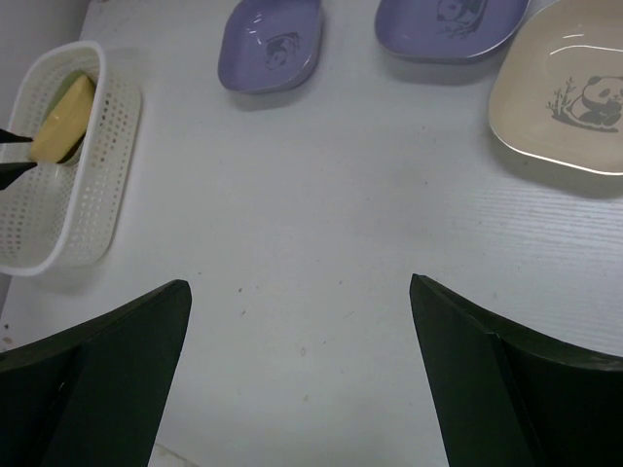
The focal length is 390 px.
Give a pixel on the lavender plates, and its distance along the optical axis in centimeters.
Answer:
[271, 46], 49.7 centimeters

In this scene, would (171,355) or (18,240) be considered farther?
(18,240)

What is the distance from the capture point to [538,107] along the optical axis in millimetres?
336

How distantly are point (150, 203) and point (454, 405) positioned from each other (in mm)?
537

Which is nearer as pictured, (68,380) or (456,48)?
(68,380)

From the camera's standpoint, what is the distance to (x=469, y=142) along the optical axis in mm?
361

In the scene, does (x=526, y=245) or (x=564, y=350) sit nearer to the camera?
(x=564, y=350)

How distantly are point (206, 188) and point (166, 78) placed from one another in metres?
0.22

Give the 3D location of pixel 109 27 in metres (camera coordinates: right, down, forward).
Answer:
(-0.379, -0.388, 0.707)

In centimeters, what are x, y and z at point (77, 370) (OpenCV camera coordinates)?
(-4.9, 2.8, 7.9)

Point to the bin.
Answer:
[58,215]

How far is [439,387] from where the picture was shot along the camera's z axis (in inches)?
4.60

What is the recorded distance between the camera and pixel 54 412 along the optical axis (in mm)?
72

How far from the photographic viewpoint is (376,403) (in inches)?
13.98

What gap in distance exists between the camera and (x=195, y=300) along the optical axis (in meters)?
0.48

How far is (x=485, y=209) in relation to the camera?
1.126 feet

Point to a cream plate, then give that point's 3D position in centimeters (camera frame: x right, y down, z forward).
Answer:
[569,92], at (22.1, -12.3, 32.7)

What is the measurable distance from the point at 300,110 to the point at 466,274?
0.27m

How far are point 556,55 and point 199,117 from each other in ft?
1.41

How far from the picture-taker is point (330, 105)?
1.448 ft
